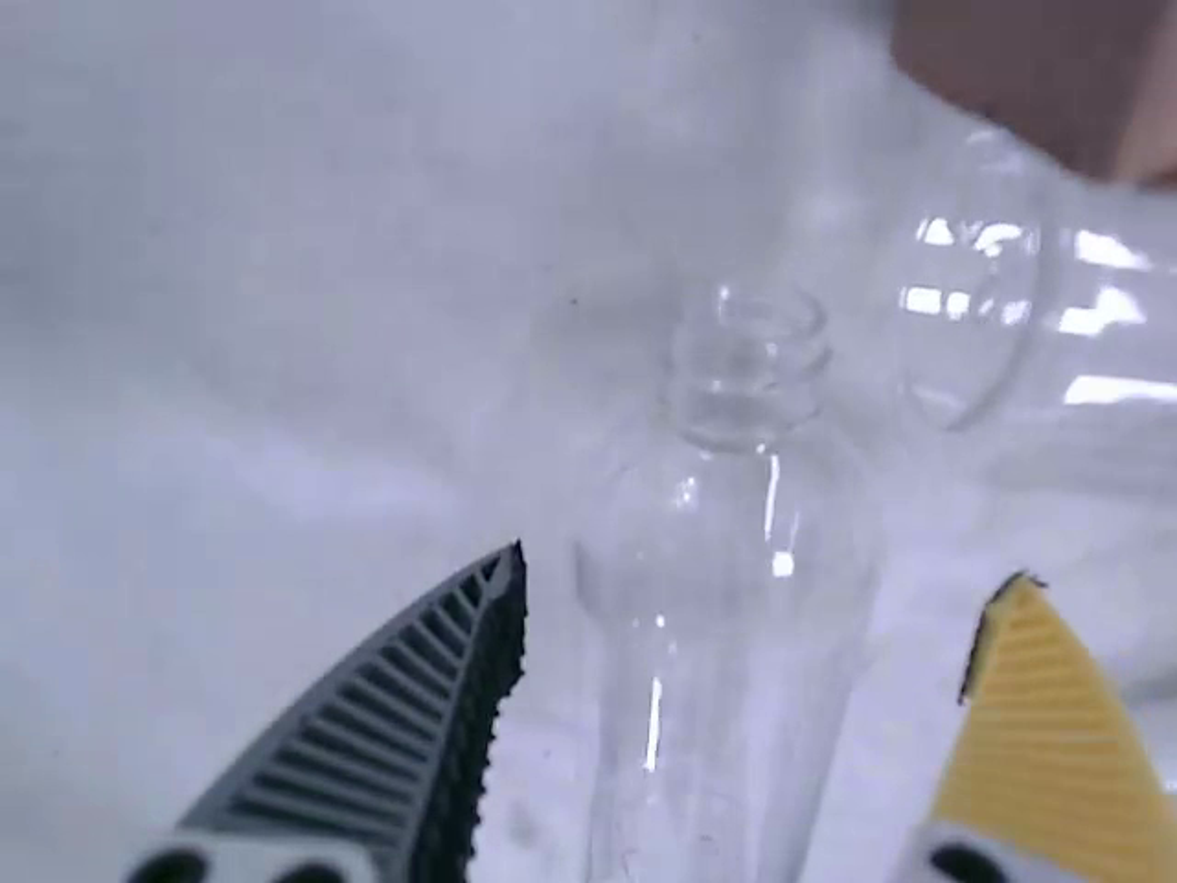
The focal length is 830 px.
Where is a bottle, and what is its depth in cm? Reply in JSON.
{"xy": [725, 561], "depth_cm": 14.3}
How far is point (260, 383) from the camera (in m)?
0.13
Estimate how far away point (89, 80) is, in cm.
10.4
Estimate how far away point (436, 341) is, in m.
0.12
